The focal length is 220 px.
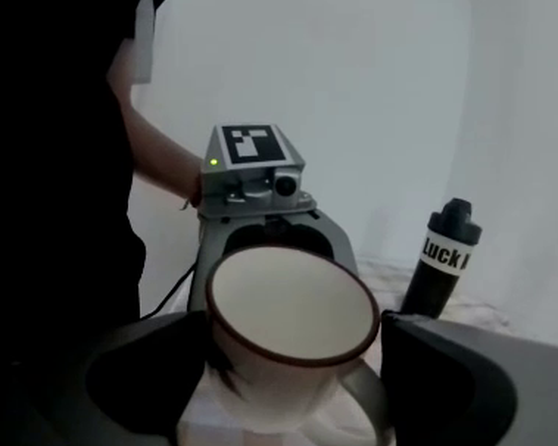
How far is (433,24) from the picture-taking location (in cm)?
43.6

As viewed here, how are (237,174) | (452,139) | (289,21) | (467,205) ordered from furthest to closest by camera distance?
(452,139), (289,21), (467,205), (237,174)

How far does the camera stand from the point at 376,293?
403mm

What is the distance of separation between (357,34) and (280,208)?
23.82 inches

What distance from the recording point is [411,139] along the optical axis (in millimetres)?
545

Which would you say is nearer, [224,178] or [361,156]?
[224,178]

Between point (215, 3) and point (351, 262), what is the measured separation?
2.313 ft

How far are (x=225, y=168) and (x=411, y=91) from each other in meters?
0.628

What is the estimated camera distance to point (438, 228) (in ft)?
0.967

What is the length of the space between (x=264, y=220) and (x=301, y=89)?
1.569 ft

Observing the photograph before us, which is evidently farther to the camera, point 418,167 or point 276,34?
point 418,167

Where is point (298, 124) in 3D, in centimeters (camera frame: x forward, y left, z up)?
(53.2, -4.8, 25.2)

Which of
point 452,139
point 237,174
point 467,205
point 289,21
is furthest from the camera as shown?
point 452,139

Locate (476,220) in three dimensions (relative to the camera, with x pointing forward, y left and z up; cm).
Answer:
(46.6, -52.0, -0.1)

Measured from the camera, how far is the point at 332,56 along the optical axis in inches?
18.89

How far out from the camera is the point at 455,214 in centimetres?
27.0

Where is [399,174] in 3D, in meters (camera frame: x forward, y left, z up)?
(0.575, -0.346, 0.136)

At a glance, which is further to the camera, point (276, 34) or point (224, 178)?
point (276, 34)

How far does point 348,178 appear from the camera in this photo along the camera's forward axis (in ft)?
1.890

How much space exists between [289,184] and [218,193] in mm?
60

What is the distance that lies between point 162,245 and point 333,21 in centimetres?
78.2

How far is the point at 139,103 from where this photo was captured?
1.630 feet

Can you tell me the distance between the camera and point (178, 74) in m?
0.482
